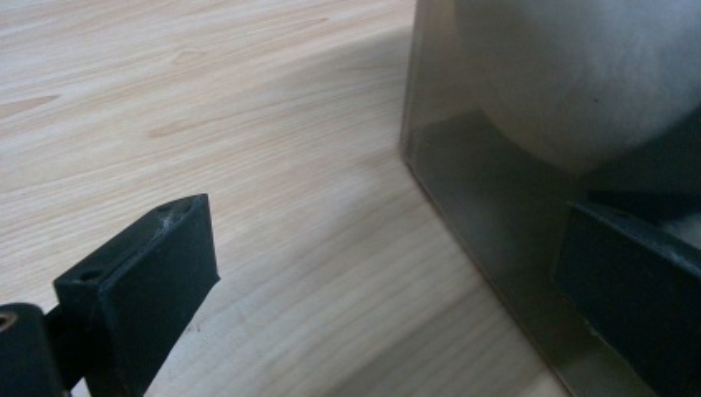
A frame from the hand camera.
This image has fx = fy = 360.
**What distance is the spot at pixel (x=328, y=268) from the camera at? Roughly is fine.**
around 15 centimetres

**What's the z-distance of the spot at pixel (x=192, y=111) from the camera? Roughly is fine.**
around 20 centimetres

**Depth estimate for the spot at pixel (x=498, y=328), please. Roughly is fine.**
around 14 centimetres

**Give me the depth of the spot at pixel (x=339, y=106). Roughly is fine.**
around 21 centimetres

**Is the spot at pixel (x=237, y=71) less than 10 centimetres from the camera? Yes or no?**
no

